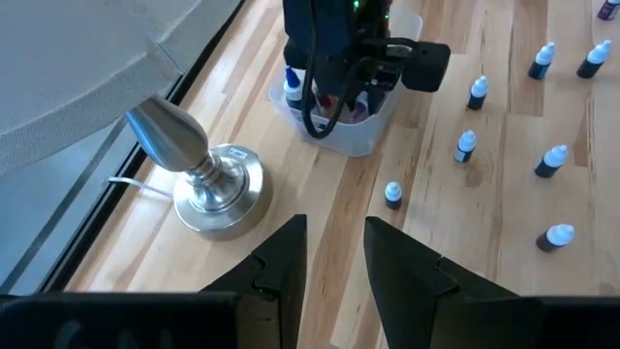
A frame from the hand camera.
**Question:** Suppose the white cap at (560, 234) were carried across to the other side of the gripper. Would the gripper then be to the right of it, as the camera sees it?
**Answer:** yes

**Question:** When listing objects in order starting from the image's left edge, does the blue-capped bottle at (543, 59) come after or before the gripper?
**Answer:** after

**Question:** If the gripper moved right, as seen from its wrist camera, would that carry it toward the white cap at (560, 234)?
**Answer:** yes

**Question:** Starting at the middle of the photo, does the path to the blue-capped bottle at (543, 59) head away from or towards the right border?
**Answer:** towards

